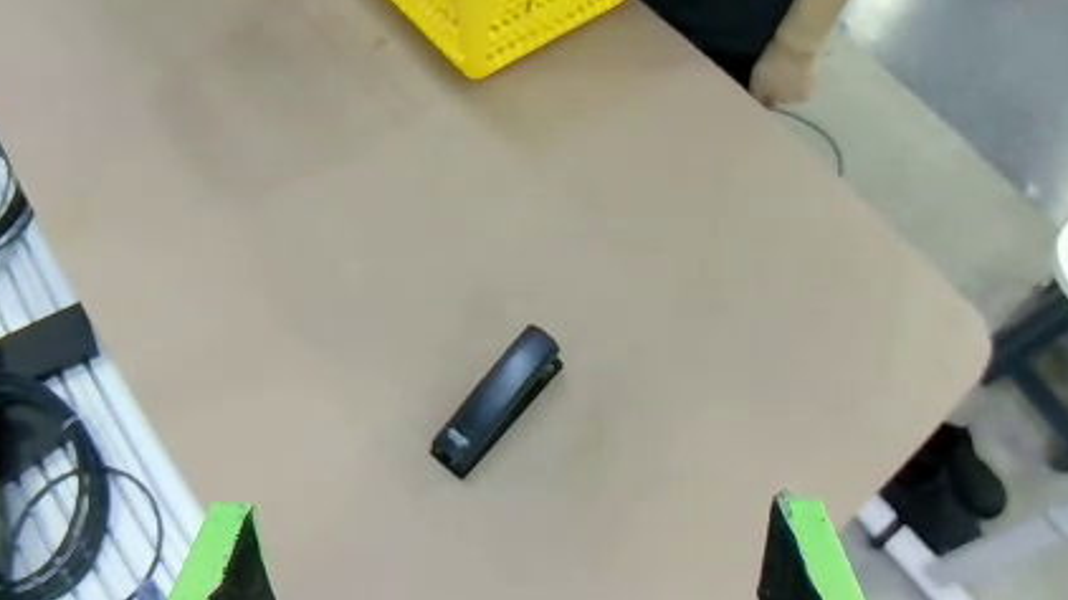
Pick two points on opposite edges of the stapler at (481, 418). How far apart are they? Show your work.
Actual size: about 11.9 cm
Edge pixels: (441, 465), (553, 337)
Size in the image = sqrt((553 - 441)^2 + (465 - 337)^2) = 170 px
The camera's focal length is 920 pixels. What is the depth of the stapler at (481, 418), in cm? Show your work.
Depth = focal length * actual size / size in the image = 920 * 11.9 / 170 = 64.4 cm
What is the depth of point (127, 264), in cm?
72.9
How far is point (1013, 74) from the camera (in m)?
2.132
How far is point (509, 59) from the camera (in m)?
0.827
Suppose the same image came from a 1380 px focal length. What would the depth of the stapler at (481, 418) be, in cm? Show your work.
Depth = focal length * actual size / size in the image = 1380 * 11.9 / 170 = 96.6 cm
